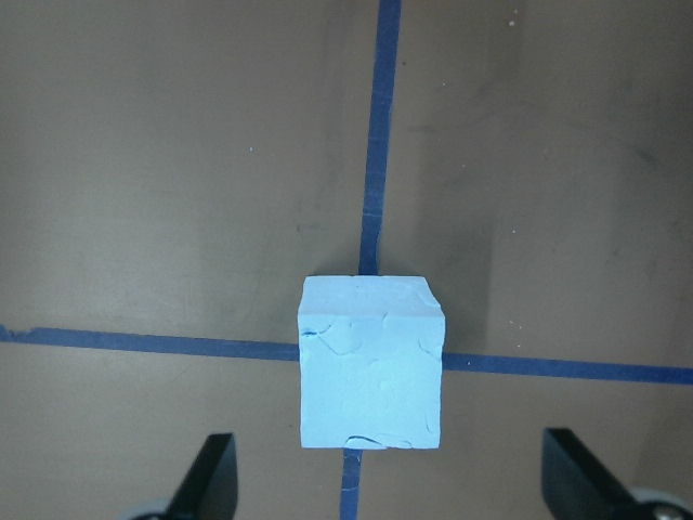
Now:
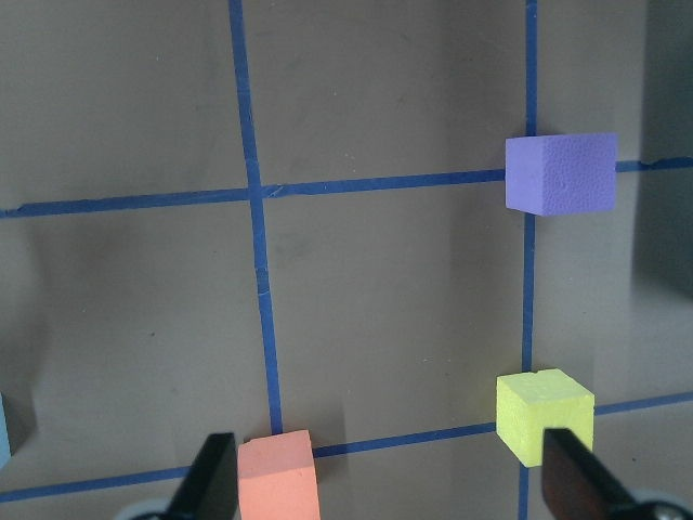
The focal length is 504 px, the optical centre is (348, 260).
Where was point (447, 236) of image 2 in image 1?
[636, 453]
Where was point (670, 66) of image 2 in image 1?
out of view
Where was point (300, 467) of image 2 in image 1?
out of view
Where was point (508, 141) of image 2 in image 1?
out of view
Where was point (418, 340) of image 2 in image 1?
out of view
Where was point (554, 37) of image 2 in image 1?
out of view
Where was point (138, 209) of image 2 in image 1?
[192, 354]
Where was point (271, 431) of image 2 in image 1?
out of view
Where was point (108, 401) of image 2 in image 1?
out of view
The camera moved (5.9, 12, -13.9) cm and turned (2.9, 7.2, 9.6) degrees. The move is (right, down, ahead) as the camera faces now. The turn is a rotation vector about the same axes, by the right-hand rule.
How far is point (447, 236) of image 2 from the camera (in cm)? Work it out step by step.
Match in image 1: (636, 453)
Lens distortion: small
Without the rotation = (636, 453) rotated by (-2.9, -7.2, -9.6) degrees = (590, 426)
Disparity in y = 426 - 236 = 190 px
Pixels from centre = 426 - 260 = 166 px
Depth = (focal length × move down - pixels from centre × move ahead) / disparity = (504 × 12 - 166 × (-13.9)) / 190 = (6048 - (-2307.4)) / 190 = 8355.4 / 190 = 44.0 cm
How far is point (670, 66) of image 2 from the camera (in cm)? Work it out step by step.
Match in image 1: out of view, so can't triangulate
Depth ≈ 43.9 cm
